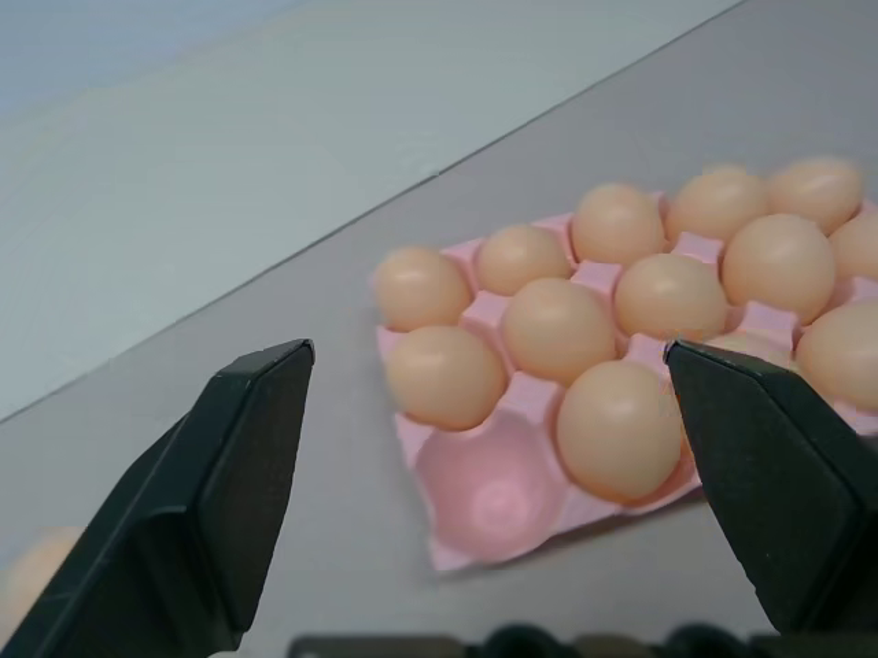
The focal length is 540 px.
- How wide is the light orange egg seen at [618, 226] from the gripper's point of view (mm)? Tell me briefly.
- The light orange egg seen at [618, 226] has a width of 37 mm.
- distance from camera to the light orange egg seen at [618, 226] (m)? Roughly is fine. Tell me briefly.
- The light orange egg seen at [618, 226] is at a depth of 0.22 m.
